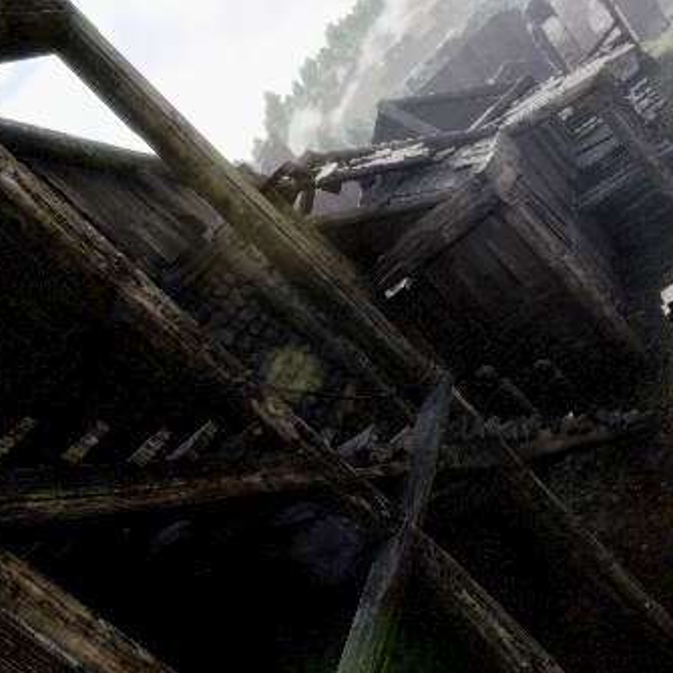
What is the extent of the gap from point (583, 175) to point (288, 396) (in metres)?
17.4

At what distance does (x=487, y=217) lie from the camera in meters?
14.2

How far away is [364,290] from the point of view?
39.3ft

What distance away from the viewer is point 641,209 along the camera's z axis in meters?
22.0

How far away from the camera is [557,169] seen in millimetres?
20382

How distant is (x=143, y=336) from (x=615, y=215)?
21.2m

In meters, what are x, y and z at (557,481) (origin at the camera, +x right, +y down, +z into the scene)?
(4.36, 2.93, 12.64)

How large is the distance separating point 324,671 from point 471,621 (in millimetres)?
2040

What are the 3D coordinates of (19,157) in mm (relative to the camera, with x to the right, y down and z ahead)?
(-3737, -2022, 7840)

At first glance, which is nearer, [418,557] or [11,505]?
[11,505]

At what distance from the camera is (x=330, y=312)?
6584 millimetres

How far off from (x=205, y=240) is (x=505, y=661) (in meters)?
5.98

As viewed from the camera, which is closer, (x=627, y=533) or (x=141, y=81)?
(x=141, y=81)

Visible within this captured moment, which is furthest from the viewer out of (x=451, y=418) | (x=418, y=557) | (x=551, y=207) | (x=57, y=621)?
(x=551, y=207)

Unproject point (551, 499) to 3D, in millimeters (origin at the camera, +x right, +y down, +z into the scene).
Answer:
(2382, 1844, 7065)

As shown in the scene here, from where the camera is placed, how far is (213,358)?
4480 millimetres

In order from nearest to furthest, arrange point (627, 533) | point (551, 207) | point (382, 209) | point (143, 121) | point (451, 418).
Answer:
point (143, 121) < point (451, 418) < point (627, 533) < point (382, 209) < point (551, 207)

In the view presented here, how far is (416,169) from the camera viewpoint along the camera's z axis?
16.9 m

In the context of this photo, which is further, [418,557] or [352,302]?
[352,302]

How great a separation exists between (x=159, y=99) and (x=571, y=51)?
30.0m

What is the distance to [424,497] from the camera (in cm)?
528

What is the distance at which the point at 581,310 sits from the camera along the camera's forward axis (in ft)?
46.5

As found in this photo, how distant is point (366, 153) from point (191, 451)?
15546 millimetres
